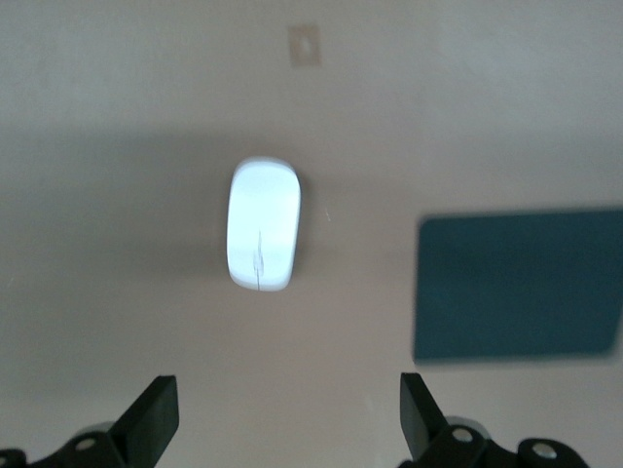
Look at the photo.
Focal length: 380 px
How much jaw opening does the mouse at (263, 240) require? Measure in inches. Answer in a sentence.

The mouse at (263, 240) has a width of 2.4 in.

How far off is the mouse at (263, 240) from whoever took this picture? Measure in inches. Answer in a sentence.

In this image, the depth of the mouse at (263, 240) is roughly 12.9 in.

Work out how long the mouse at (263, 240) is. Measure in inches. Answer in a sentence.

The estimate for the length of the mouse at (263, 240) is 4.7 in.

